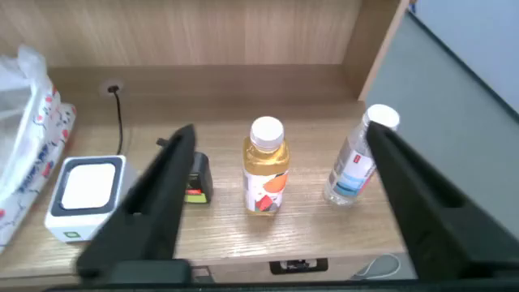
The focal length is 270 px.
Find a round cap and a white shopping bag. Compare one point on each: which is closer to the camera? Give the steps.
Round cap: at (268, 132), depth ≈ 33.1 cm
White shopping bag: at (36, 118), depth ≈ 44.4 cm
Depths: 33.1 < 44.4
Closer: round cap
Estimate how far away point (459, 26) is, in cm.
198.7
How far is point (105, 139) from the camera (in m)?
0.535
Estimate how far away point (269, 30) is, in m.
0.617
